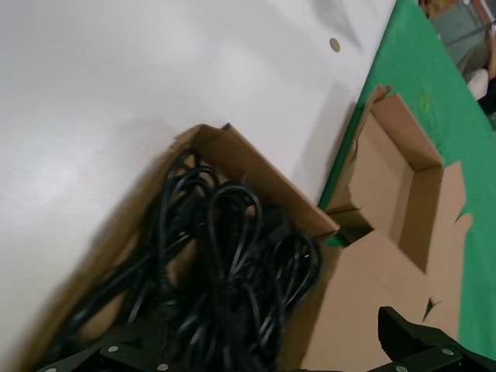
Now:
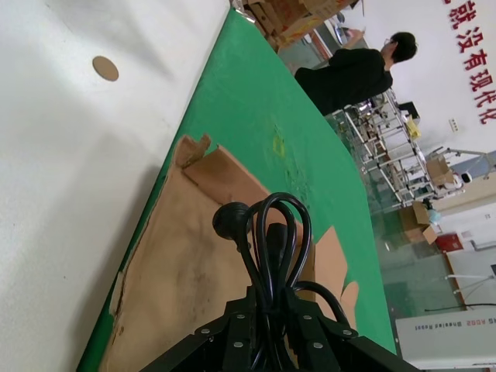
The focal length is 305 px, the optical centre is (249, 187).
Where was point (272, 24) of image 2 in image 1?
out of view
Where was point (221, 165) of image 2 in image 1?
[394, 104]
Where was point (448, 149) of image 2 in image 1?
out of view
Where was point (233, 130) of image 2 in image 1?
[395, 88]
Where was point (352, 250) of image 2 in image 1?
[473, 198]
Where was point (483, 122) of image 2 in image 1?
out of view
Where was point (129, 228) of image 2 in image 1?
[344, 130]
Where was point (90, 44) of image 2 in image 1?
[328, 31]
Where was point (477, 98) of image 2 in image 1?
out of view
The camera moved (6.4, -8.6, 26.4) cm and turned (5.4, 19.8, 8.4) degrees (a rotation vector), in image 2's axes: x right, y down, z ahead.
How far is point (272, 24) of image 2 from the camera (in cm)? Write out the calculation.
Same point in image 1: out of view, so can't triangulate
Depth ~ 150.0 cm
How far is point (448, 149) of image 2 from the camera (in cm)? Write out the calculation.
Same point in image 1: out of view, so can't triangulate
Depth ~ 527.3 cm
